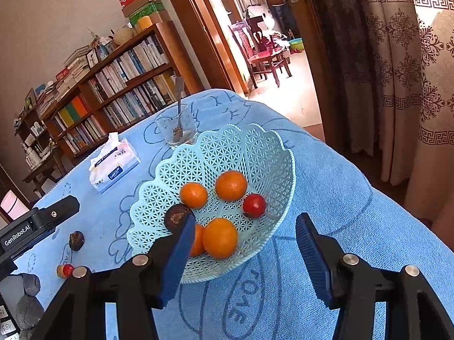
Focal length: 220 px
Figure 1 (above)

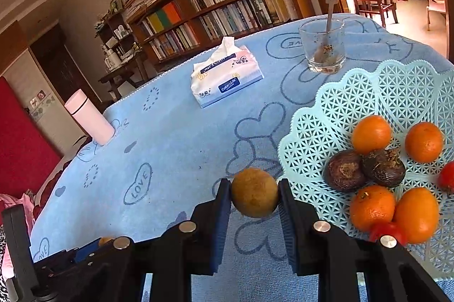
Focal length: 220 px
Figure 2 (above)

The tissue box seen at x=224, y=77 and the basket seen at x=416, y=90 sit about 0.30 m from each other.
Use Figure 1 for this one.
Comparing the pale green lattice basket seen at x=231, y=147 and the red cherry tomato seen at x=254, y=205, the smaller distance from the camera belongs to the red cherry tomato.
